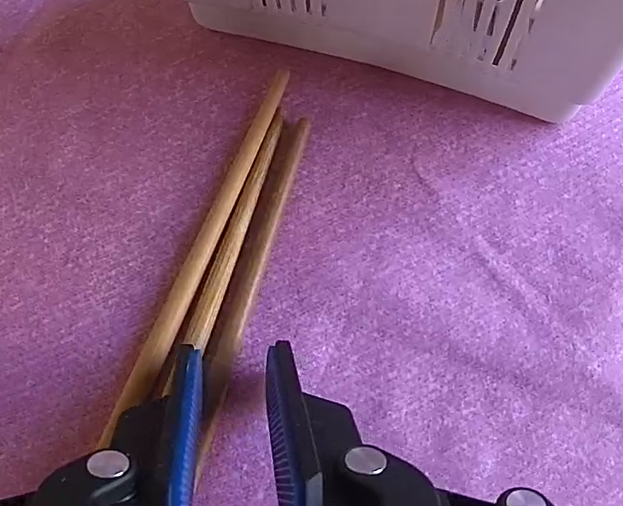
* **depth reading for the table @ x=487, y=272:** 139 millimetres.
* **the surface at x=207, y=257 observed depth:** 139 millimetres.
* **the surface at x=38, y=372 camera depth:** 133 millimetres.
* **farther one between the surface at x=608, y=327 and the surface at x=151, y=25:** The surface at x=151, y=25.
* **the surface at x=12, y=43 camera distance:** 168 millimetres.
